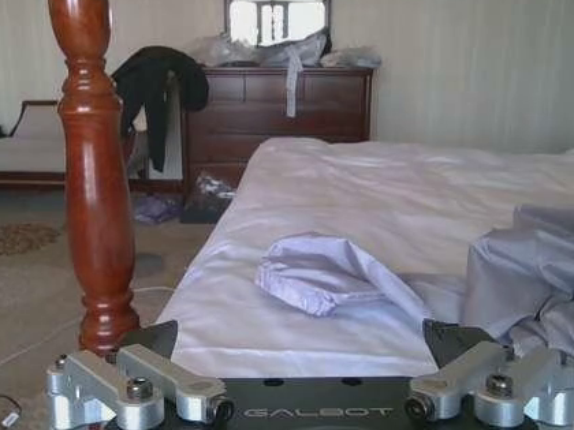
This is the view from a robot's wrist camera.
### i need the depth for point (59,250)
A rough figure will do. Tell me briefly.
About 9 feet.

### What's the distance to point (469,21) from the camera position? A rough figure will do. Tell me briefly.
12 feet from the camera.

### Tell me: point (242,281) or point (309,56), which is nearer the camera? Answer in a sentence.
Point (242,281) is the nearer one.

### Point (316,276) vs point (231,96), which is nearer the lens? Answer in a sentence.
Point (316,276) sits closer.

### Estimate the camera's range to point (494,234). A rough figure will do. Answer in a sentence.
Point (494,234) sits about 2 feet away.

